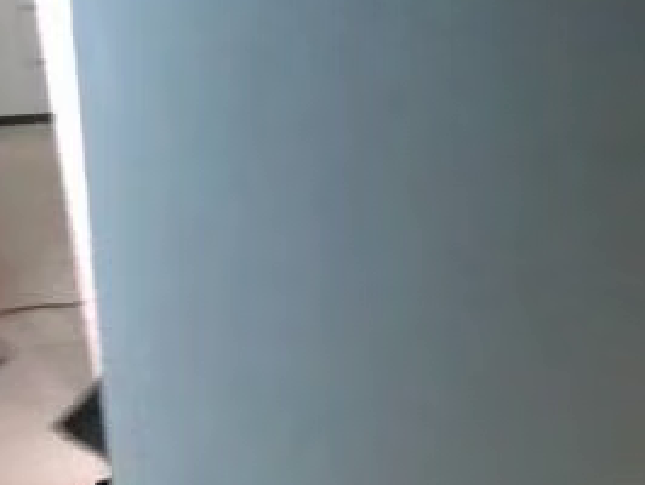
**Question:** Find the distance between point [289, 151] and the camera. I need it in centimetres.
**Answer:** 4.4

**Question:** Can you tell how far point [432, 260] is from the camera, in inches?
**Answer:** 1.7

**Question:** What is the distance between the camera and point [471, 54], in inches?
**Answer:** 1.6

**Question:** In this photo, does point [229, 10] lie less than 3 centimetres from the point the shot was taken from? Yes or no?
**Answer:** no

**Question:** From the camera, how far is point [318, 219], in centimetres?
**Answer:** 4.4

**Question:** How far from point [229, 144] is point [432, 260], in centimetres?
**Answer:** 1.1

